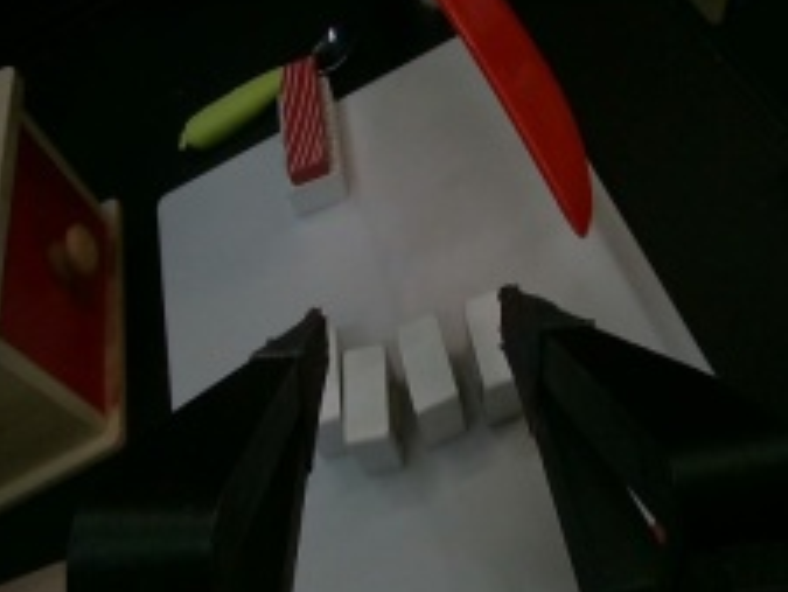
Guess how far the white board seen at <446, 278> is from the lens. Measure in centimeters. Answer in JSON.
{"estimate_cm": 32.2}
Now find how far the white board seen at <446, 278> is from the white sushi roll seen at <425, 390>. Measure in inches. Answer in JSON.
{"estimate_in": 3.1}
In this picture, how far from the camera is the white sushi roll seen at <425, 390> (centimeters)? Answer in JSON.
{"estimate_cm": 25.4}
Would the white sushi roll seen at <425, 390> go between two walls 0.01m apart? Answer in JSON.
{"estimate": false}
